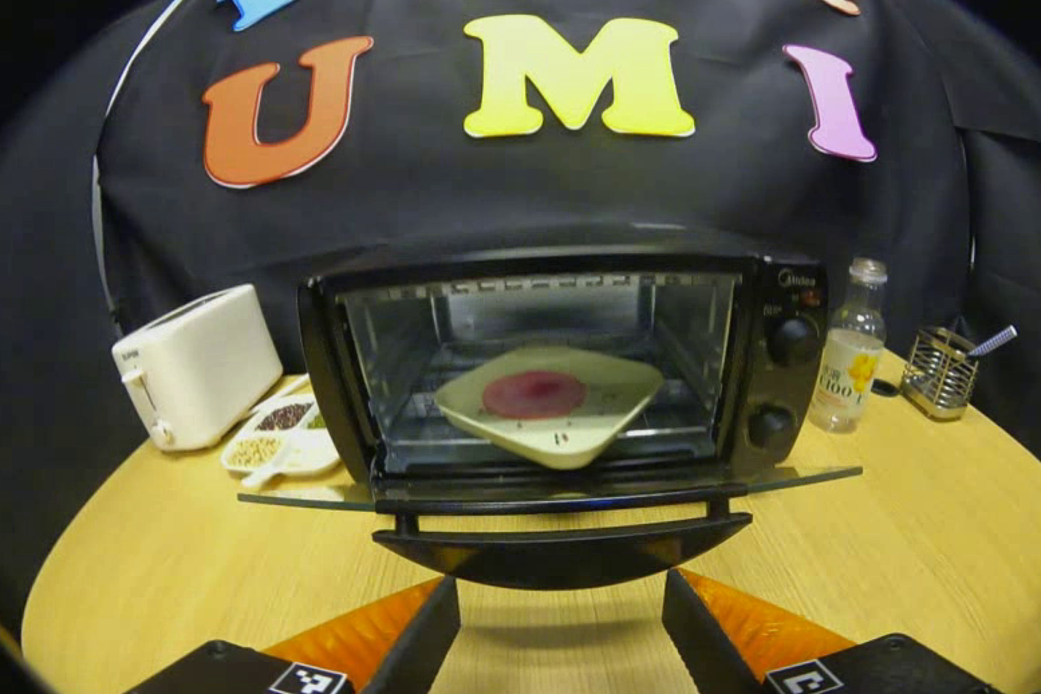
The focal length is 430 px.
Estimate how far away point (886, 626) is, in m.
0.174
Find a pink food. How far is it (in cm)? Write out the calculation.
Location: (531, 395)
Edge pixels: (482, 394), (586, 394)
Apparent size = 586 - 482 = 104 px
Real size ≈ 7.9 cm
Distance from the camera = focal length · real size / apparent size = 430 · 7.9 / 104 = 32.7 cm
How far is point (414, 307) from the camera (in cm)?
37.1
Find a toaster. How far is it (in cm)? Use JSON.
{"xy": [209, 385], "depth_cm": 34.7}
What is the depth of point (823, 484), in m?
0.305
